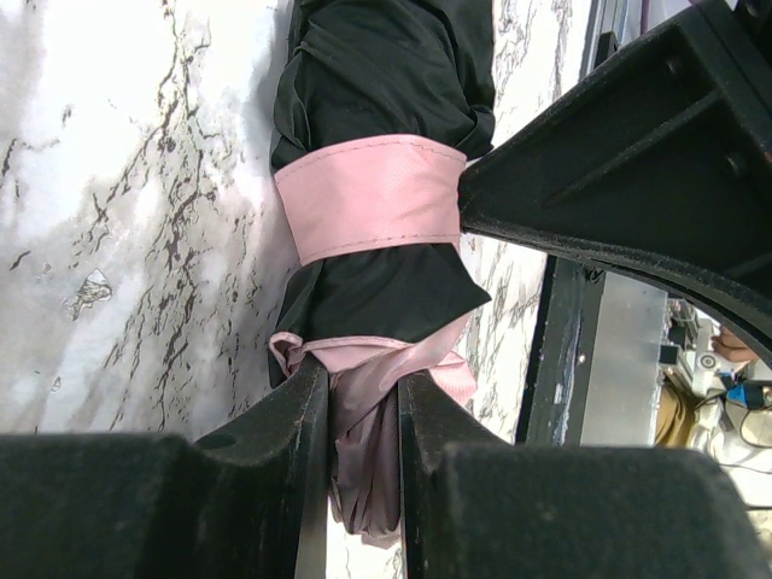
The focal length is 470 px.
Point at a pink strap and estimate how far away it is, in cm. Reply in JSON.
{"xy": [379, 192], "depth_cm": 12.6}
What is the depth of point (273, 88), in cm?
14.6
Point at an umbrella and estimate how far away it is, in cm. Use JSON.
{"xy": [384, 107], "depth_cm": 12.8}
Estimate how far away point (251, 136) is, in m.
0.141
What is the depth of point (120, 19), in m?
0.110
